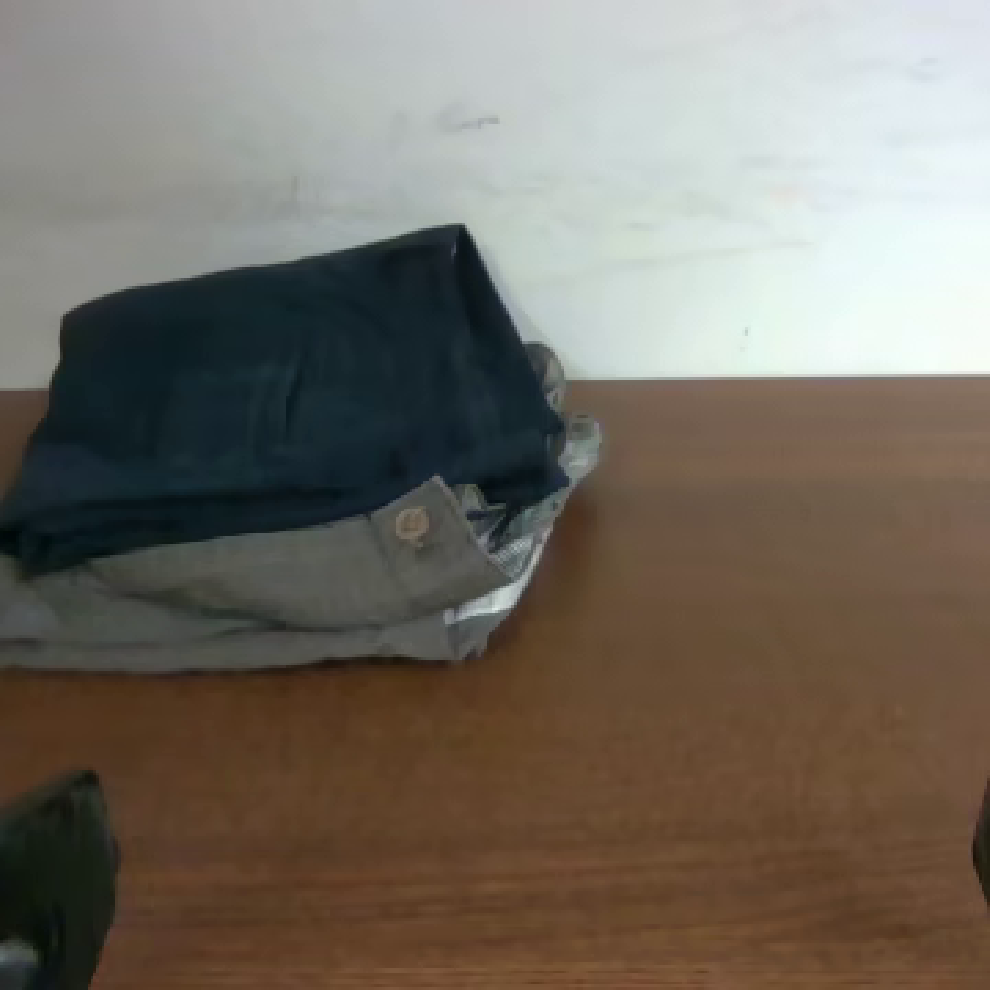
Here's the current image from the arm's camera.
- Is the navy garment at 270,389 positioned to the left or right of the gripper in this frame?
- Left, no doubt.
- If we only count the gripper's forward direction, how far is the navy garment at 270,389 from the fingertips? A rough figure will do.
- 35 cm from the fingertips.
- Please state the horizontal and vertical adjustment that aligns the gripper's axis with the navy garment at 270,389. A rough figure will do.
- Move 14 cm to the left and 8 cm down.
